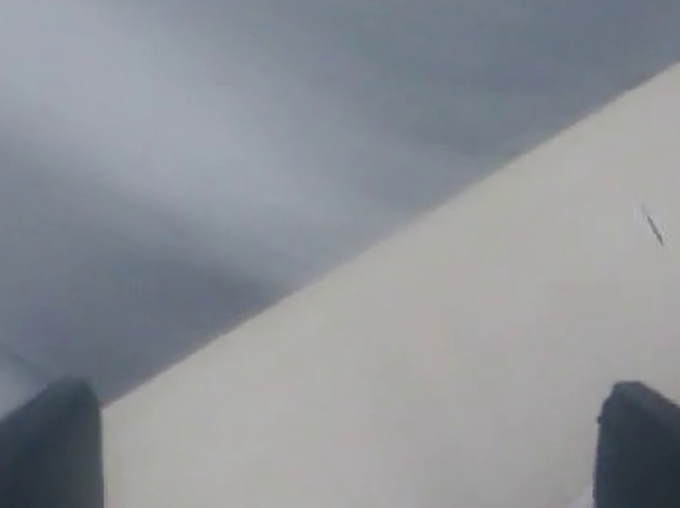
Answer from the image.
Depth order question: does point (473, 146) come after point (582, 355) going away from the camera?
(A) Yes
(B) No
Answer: A
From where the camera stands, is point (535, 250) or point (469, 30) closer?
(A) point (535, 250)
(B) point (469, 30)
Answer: A
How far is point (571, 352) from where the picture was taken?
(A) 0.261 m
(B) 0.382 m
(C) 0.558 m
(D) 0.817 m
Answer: B
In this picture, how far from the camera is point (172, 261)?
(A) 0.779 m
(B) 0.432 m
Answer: A
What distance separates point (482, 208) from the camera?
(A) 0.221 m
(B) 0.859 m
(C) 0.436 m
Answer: C
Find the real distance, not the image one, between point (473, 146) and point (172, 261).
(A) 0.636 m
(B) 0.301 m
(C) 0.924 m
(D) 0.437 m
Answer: B
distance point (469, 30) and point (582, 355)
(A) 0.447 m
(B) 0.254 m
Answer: A
